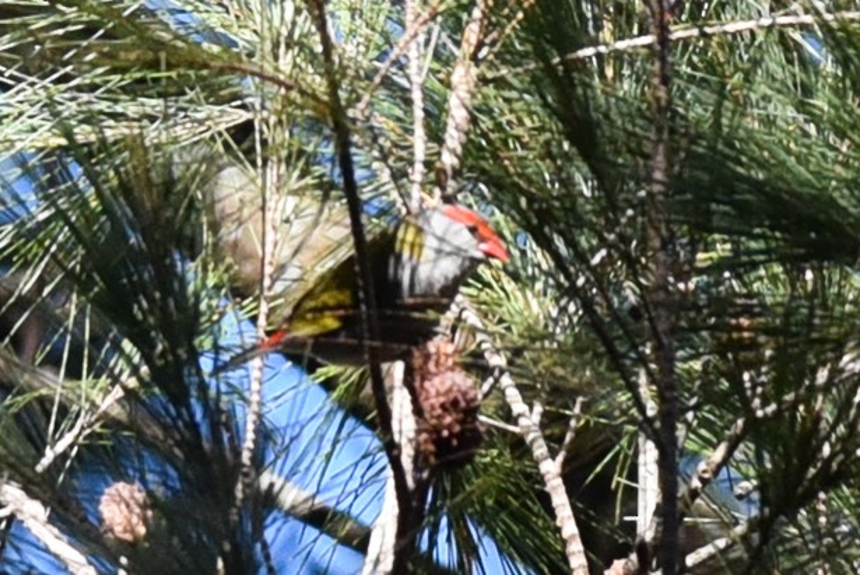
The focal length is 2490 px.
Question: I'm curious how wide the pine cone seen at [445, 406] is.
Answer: Just about 2.0 cm.

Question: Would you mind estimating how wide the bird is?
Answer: Something like 4.0 cm.

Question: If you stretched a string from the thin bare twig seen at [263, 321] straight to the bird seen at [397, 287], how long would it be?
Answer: Around 12.6 cm, point to point.

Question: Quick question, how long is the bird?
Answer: Estimated 10.7 cm.

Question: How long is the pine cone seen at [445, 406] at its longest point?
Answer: I'd guess 4.3 cm.

